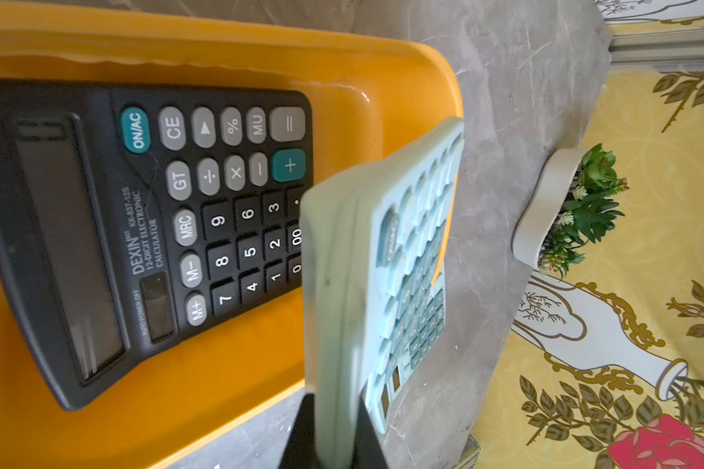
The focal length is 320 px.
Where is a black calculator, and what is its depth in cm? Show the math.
Position in the image: (139, 187)
Opposite edges: (128, 371), (138, 85)
Apparent size = sqrt((138 - 128)^2 + (371 - 85)^2) = 286 px
Real size ≈ 11.7 cm
Distance = focal length * real size / apparent size = 320 * 11.7 / 286 = 13.1 cm
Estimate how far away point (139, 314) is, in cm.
14.8
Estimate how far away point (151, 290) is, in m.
0.150
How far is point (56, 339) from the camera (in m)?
0.121
